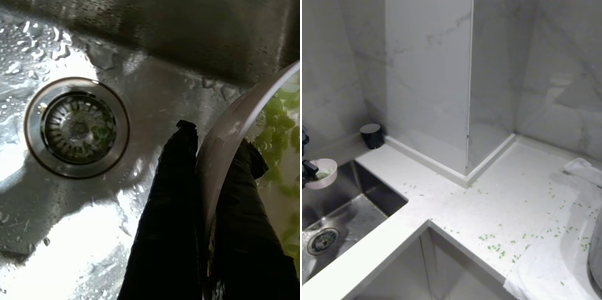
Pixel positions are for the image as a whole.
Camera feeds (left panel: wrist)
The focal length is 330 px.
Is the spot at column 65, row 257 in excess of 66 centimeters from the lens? No
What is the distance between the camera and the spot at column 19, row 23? About 39.5 centimeters
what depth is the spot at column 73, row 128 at About 41.4 centimeters
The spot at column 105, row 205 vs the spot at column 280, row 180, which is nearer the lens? The spot at column 280, row 180
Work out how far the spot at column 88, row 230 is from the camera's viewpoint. About 41.4 centimeters
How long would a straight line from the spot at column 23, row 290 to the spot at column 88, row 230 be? About 10.4 centimeters
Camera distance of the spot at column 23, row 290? About 40.1 centimeters
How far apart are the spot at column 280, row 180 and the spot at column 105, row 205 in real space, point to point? About 28.4 centimeters
